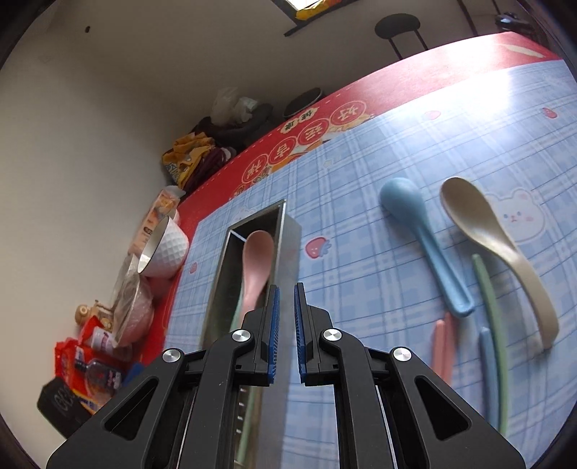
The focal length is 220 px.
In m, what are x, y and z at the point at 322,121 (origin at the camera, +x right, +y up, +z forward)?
(0.070, 0.219, 0.367)

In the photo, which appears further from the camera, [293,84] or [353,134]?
[293,84]

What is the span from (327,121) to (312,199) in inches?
7.38

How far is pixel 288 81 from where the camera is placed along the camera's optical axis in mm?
944

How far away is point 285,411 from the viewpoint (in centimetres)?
14.4

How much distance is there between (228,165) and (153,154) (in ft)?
1.96

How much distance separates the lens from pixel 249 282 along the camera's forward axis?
229mm

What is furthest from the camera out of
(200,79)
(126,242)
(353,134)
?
(200,79)

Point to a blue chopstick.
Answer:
(487, 361)

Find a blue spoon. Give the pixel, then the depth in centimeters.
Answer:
[422, 231], 14.6 centimeters

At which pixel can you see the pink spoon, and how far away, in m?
(257,260), 0.238 m

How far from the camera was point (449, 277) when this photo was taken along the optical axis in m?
0.12

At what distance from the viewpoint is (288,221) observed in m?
0.23

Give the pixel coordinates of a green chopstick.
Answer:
[490, 307]

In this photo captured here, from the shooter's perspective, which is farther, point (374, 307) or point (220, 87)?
point (220, 87)

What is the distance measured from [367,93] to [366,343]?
1.304 ft

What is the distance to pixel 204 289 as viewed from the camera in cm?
32.7

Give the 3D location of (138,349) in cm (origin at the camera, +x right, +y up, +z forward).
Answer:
(-35.3, -26.6, 40.6)

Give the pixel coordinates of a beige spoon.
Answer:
(494, 238)

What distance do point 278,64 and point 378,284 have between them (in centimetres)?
116.6

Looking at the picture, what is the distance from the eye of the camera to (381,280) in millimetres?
160

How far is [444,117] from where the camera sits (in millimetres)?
185
